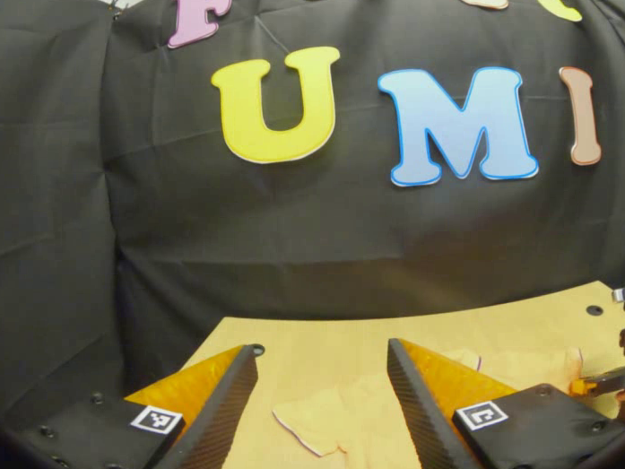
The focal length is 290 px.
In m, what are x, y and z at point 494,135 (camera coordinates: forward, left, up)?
(0.575, -0.458, 0.273)

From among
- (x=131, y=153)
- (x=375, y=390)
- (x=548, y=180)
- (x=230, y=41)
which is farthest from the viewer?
(x=131, y=153)

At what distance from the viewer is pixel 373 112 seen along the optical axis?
0.643 meters

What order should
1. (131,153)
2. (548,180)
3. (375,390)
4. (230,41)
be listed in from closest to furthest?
(375,390) < (548,180) < (230,41) < (131,153)

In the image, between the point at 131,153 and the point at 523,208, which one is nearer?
the point at 523,208

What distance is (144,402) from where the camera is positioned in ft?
0.264

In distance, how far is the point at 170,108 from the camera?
774 millimetres

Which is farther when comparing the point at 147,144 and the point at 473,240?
the point at 147,144

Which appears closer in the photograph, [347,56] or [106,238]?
[347,56]

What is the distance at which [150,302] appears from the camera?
87.7 centimetres

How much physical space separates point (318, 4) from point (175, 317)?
1.283 m

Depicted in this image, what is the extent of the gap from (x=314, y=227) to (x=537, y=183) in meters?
0.615

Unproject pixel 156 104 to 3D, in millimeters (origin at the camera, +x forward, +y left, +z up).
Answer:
(793, 549, 500)

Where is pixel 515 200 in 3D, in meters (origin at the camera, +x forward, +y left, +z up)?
(0.595, -0.517, 0.089)

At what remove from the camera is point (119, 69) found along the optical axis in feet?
2.737

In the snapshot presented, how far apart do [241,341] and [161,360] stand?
56.6 centimetres

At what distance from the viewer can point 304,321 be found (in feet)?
2.429

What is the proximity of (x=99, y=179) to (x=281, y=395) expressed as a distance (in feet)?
3.318

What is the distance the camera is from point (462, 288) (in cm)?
66.9

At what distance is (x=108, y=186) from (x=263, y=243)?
2.229 ft

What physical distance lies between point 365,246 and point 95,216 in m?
0.915

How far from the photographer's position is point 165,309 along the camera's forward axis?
34.10 inches

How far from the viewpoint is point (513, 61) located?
20.22 inches
